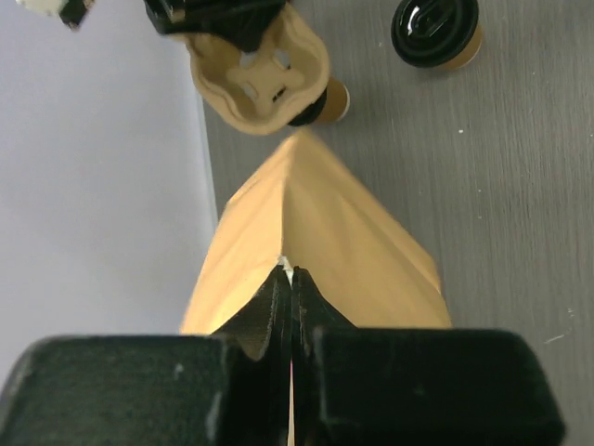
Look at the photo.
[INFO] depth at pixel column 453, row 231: 19.5 inches
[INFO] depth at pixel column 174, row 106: 30.1 inches
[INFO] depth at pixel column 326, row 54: 12.0 inches
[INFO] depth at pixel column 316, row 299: 4.0 inches
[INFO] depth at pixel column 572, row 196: 16.1 inches
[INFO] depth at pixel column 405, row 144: 20.5 inches
